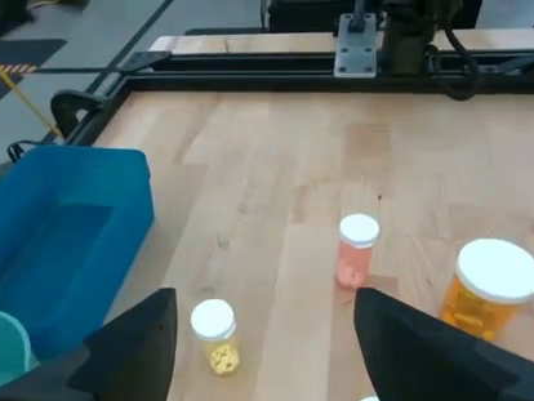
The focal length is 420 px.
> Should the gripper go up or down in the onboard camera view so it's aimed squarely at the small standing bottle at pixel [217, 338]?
down
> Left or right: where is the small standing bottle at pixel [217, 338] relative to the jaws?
left
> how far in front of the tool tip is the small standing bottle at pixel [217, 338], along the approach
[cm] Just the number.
11.6
